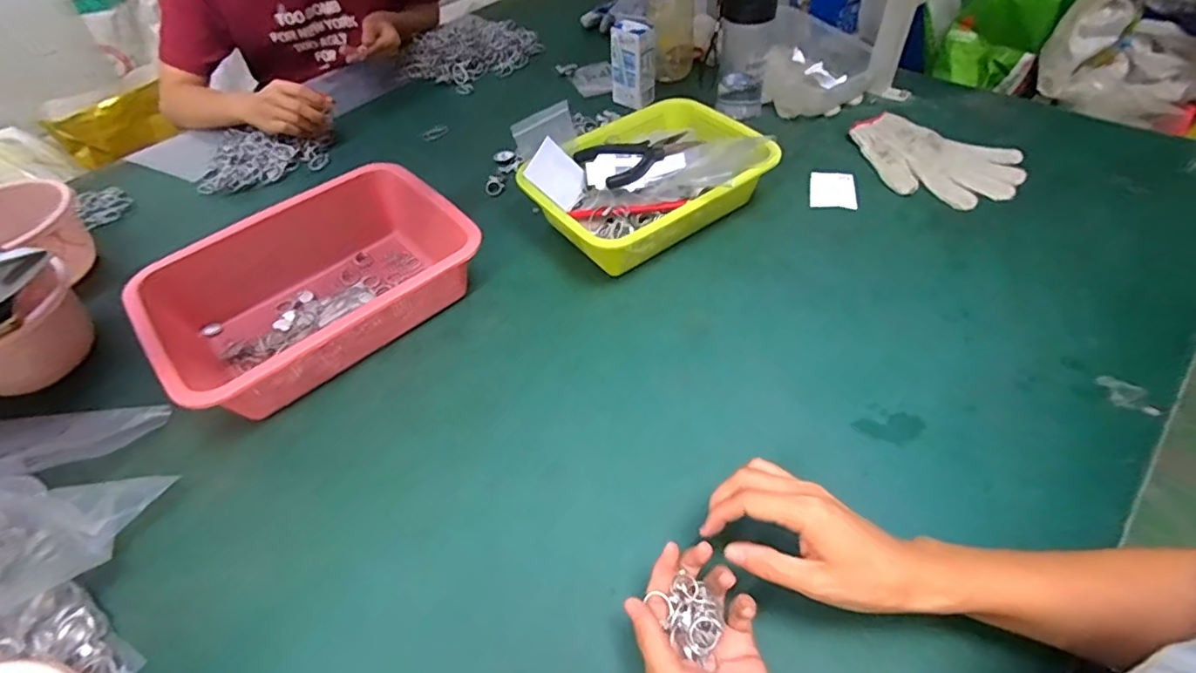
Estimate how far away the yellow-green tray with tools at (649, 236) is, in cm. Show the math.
Endpoints: (560, 233), (748, 125)
Actual span ≈ 25.7 cm
Apparent span = √((748 − 560)² + (233 − 125)²) = 217 px
Focal length ≈ 570 px
Depth = focal length × actual span / apparent span = 570 × 25.7 / 217 = 67.5 cm
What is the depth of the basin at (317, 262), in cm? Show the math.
Endpoints: (153, 372), (467, 215)
Actual span ≈ 37.3 cm
Apparent span = √((467 − 153)² + (372 − 215)²) = 351 px
Depth = focal length × actual span / apparent span = 570 × 37.3 / 351 = 60.6 cm
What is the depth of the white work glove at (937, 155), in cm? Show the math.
Endpoints: (848, 133), (1023, 183)
Actual span ≈ 23.1 cm
Apparent span = √((1023 − 848)² + (183 − 133)²) = 182 px
Depth = focal length × actual span / apparent span = 570 × 23.1 / 182 = 72.3 cm
